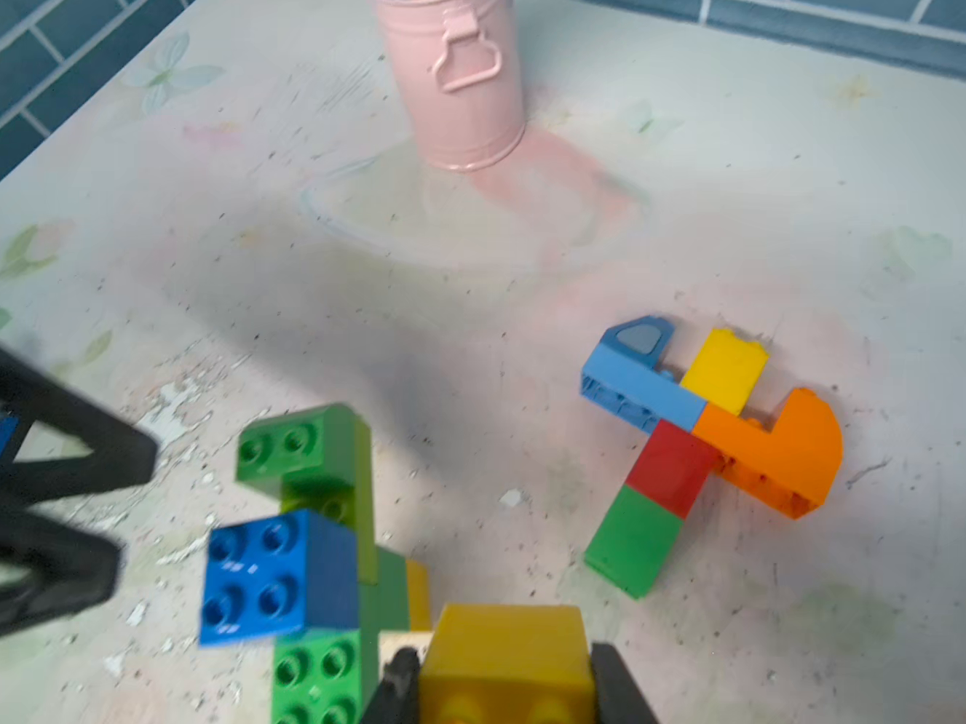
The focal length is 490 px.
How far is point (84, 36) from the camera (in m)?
0.545
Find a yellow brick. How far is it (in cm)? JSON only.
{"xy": [731, 360], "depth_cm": 26.4}
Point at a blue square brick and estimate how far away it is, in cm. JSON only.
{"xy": [280, 563], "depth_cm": 14.4}
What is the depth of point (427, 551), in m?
0.276
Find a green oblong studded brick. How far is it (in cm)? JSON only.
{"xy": [640, 530], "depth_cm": 23.5}
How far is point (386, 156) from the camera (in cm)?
41.6
